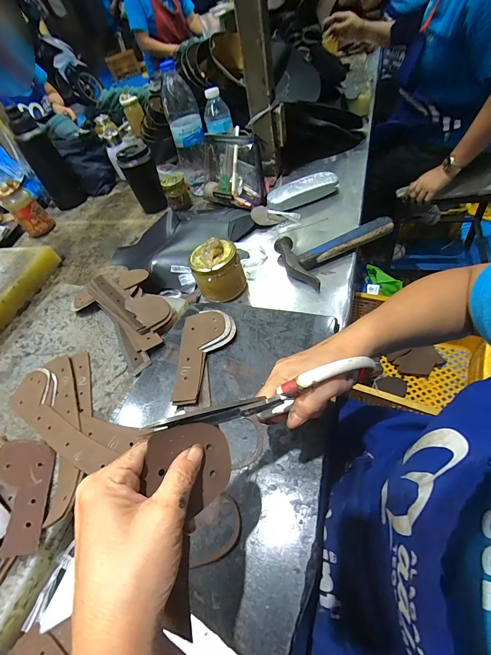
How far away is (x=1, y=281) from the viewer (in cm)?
67.8

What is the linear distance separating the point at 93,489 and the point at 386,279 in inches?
53.78

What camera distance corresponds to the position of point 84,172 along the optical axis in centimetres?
93.1

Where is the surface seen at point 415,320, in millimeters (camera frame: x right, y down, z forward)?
(174, -8, 312)

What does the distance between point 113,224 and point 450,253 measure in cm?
162.5

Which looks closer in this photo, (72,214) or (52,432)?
(52,432)

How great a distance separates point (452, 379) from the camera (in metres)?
0.955

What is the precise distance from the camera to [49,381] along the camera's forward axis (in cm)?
45.1

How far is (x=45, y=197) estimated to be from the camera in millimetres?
967

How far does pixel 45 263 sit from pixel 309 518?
2.516 feet

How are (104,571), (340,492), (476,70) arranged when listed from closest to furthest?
(104,571)
(340,492)
(476,70)

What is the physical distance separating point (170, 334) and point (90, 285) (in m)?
0.222

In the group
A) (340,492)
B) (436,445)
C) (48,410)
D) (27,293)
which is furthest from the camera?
(27,293)

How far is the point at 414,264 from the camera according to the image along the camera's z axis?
1550 millimetres

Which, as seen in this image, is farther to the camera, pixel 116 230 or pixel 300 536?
pixel 116 230

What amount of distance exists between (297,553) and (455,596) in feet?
0.446

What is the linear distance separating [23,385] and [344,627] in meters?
0.515

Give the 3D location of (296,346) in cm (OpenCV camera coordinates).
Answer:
(7.0, 2.6, 41.7)

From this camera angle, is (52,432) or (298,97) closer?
(52,432)

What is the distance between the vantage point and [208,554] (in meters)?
0.293

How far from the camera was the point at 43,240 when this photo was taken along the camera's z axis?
0.864m

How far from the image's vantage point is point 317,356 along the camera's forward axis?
11.06 inches

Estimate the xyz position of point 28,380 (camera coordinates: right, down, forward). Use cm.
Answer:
(-32.8, 8.1, 46.1)
